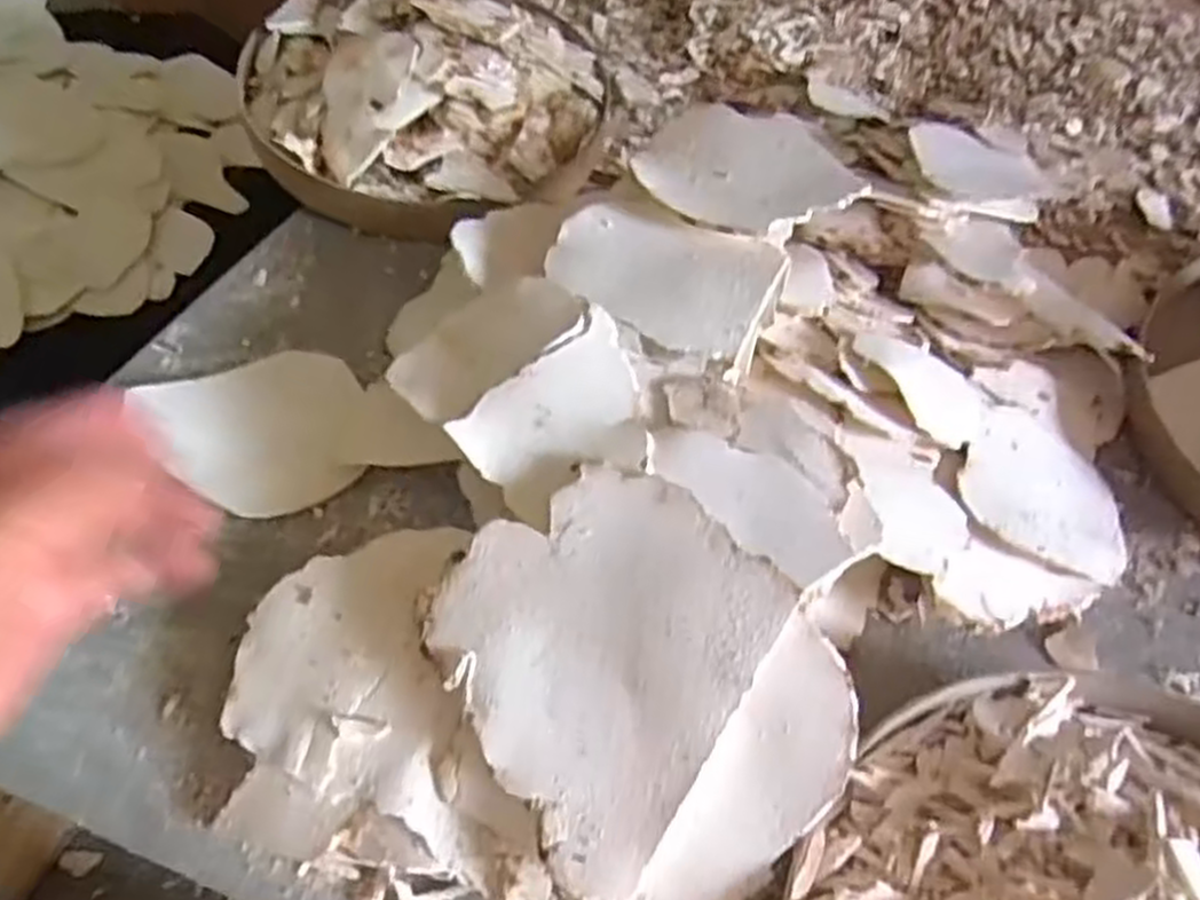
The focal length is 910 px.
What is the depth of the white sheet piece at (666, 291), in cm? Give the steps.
Opposite edges: (560, 226), (769, 312)
Physical size ≈ 14.2 cm
Size in the image = √((769 - 560)² + (312 - 226)²) = 226 px
Depth = focal length · physical size / size in the image = 910 · 14.2 / 226 = 57.2 cm
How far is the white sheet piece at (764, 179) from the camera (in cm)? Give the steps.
Opposite edges: (639, 150), (868, 192)
Physical size ≈ 16.5 cm
Size in the image = √((868 - 639)² + (192 - 150)²) = 233 px
Depth = focal length · physical size / size in the image = 910 · 16.5 / 233 = 64.4 cm
